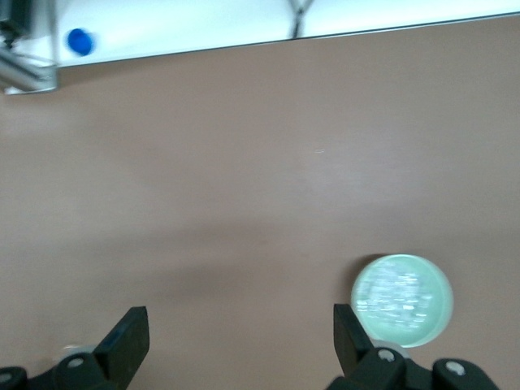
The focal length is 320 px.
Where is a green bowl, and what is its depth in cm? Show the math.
Pixel: (401, 292)
Endpoints: (353, 286), (451, 312)
Size in pixels = √((451 - 353)² + (312 - 286)²) = 101 px
Actual size ≈ 14.1 cm
Depth = focal length × actual size / size in pixels = 320 × 14.1 / 101 = 44.7 cm
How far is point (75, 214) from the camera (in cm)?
53.3
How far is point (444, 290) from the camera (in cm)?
45.4
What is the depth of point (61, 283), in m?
0.53
